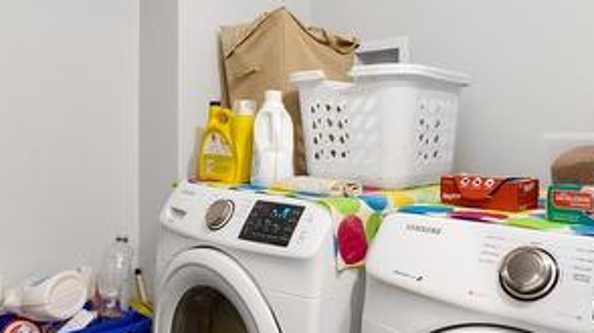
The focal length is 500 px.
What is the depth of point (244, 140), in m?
1.334
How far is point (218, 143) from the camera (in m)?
1.370
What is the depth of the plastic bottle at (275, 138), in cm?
127.8
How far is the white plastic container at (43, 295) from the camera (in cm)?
139.2
